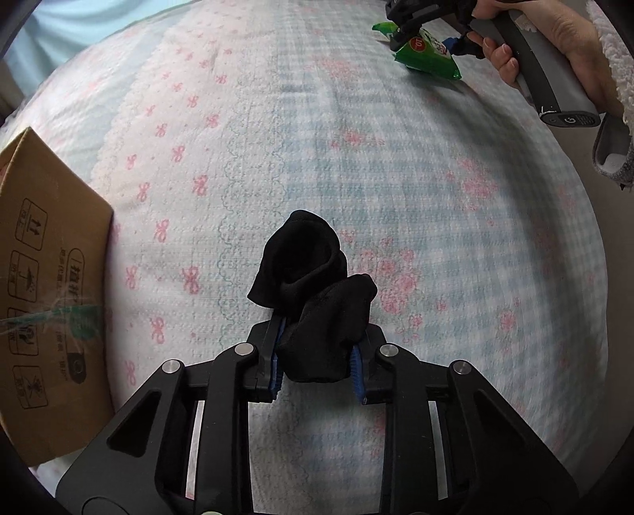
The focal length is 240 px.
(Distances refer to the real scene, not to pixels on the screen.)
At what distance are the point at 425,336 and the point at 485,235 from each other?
85 mm

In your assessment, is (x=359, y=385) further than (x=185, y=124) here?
No

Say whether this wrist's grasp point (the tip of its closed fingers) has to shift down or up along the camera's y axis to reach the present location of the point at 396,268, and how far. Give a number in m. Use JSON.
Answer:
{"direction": "up", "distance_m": 0.020}

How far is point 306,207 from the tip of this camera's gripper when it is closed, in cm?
5.7

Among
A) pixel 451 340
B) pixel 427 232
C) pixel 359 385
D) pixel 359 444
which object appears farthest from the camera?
pixel 427 232

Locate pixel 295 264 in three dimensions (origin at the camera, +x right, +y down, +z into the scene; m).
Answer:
(-0.010, 0.010, 0.107)

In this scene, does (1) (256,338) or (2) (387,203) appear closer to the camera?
(1) (256,338)

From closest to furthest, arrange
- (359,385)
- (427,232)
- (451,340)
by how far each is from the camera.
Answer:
1. (359,385)
2. (451,340)
3. (427,232)

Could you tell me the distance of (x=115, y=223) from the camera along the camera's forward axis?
13.0 cm

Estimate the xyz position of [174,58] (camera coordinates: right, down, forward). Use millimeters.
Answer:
(-177, -227, 196)

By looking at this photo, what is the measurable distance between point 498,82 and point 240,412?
1.479 ft

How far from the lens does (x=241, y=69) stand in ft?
0.62

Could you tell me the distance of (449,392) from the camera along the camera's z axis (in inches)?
2.37

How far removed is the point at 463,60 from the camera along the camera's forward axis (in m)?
0.24

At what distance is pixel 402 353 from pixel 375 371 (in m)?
0.01

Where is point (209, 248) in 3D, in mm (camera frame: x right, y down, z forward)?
(-62, 4, 131)

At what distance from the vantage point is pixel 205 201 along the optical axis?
0.14 meters

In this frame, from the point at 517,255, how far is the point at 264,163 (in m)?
0.20

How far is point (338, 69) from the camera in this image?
19.2cm

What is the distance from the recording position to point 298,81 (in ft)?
0.60

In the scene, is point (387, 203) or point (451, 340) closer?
point (451, 340)

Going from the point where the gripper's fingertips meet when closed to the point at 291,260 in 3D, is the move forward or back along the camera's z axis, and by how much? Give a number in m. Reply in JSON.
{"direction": "back", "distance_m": 0.025}

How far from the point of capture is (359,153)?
0.16 m

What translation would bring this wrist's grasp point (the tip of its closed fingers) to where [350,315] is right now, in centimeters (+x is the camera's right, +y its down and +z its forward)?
(1.3, -0.6, -3.8)

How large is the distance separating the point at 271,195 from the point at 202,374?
0.347 feet

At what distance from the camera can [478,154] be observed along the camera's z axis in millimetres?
169

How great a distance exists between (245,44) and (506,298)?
1.158 feet
